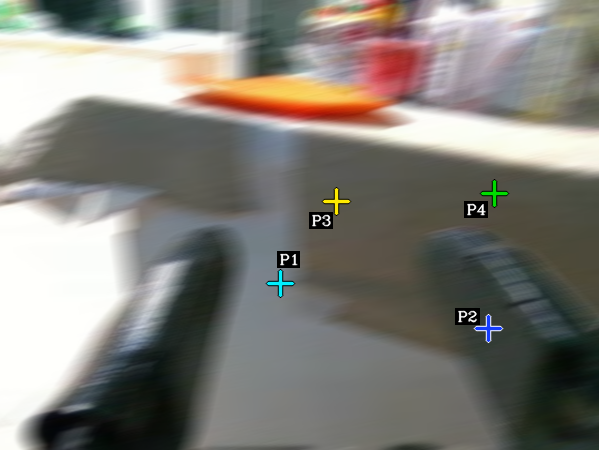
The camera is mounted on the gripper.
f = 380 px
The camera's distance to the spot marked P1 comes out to 362 millimetres.
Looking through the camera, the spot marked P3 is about 304 millimetres away.
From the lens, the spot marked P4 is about 262 millimetres away.
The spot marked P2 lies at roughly 75 millimetres from the camera.
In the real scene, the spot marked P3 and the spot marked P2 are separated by 232 millimetres, point to point.
